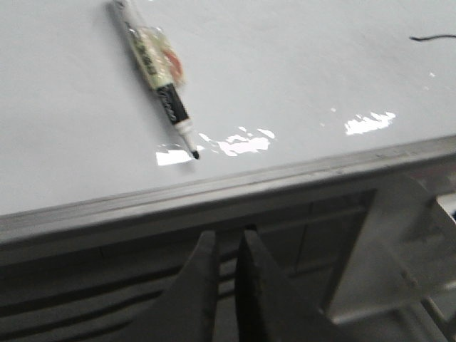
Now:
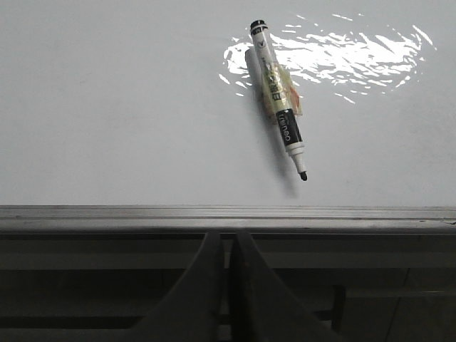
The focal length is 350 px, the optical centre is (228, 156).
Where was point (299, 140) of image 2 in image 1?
[186, 117]
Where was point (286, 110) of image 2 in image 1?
[166, 86]
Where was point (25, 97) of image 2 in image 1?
out of view
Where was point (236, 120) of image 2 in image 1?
[112, 97]
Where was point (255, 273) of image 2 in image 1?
on the gripper
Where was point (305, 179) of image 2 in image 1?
[198, 157]
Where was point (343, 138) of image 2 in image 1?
[233, 101]
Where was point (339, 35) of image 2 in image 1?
out of view
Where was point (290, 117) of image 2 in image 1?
[171, 93]
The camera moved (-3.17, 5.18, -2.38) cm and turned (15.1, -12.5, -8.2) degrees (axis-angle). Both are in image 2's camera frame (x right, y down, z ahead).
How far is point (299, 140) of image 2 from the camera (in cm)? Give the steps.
Match in image 1: (186, 117)
Lens distortion: small
With the camera's turn undone = (186, 117) rotated by (-15.1, 12.5, 8.2) degrees = (262, 210)
Parallax in y = 210 - 140 = 70 px
Pixels from centre = 210 - 156 = 54 px
Depth = (focal length * move down - pixels from centre * move ahead) / parallax = (350 * 5.18 - 54 * (-2.38)) / 70 = (1813 - (-128.52)) / 70 = 1941.52 / 70 = 27.7 cm
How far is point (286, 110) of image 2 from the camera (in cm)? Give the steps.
Match in image 1: (166, 86)
Lens distortion: small
With the camera's turn undone = (166, 86) rotated by (-15.1, 12.5, 8.2) degrees = (247, 177)
Parallax in y = 177 - 110 = 67 px
Pixels from centre = 177 - 156 = 21 px
Depth = (focal length * move down - pixels from centre * move ahead) / parallax = (350 * 5.18 - 21 * (-2.38)) / 67 = (1813 - (-49.98)) / 67 = 1862.98 / 67 = 27.8 cm
